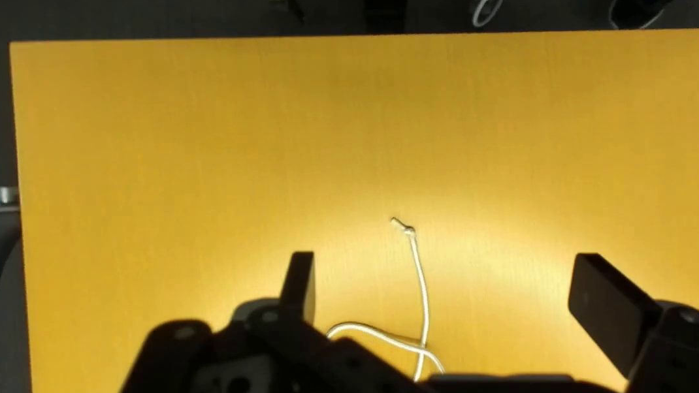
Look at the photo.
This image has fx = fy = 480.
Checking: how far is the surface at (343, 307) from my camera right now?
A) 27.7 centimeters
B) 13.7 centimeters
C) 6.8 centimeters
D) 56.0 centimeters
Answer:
D
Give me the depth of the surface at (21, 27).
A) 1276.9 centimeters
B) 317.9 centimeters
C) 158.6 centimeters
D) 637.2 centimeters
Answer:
C
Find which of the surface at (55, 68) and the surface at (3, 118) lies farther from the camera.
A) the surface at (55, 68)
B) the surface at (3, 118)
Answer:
B
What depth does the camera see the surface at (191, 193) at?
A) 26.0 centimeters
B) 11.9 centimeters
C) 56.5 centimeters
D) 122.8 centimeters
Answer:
C
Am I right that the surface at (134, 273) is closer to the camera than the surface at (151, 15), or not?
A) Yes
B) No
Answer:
A
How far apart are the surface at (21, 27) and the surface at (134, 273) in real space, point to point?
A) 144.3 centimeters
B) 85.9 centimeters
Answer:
A
